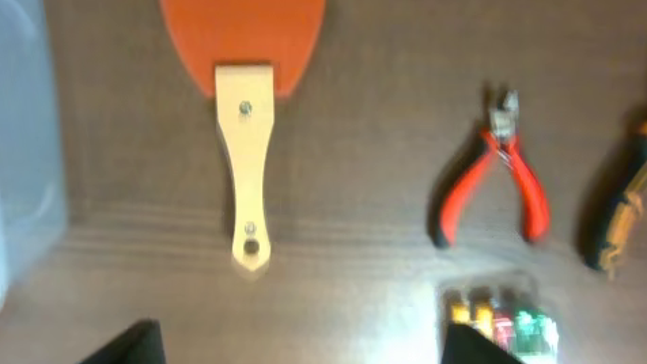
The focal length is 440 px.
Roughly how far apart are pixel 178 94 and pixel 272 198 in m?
0.090

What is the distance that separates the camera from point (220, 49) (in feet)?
0.860

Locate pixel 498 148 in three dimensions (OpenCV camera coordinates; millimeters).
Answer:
(113, -22, 293)

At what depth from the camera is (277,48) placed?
0.265m

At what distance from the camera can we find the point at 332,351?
0.324 meters

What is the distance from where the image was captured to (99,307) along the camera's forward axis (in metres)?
0.301

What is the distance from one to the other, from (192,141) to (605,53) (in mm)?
271

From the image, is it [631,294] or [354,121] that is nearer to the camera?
[354,121]

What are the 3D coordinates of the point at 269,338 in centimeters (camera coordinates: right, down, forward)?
(-3.9, 11.4, 31.7)

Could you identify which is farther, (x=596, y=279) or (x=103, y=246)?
(x=596, y=279)

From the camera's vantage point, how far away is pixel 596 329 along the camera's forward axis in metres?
0.338

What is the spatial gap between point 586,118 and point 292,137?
0.194 m

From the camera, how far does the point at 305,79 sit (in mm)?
277

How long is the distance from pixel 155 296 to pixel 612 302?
1.085ft

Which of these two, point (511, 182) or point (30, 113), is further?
point (511, 182)

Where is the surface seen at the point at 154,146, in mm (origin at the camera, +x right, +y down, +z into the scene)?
(-110, -23, 279)

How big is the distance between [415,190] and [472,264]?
0.228ft

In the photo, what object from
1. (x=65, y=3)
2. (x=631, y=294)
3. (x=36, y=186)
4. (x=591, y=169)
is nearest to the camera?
(x=65, y=3)

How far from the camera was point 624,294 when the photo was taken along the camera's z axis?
1.091ft

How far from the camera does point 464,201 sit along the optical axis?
0.984 feet

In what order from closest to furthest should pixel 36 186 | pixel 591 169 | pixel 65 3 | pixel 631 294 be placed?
pixel 65 3 → pixel 36 186 → pixel 591 169 → pixel 631 294

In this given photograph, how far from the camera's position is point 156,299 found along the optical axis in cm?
30.3

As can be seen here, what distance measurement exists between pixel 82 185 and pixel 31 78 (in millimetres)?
73
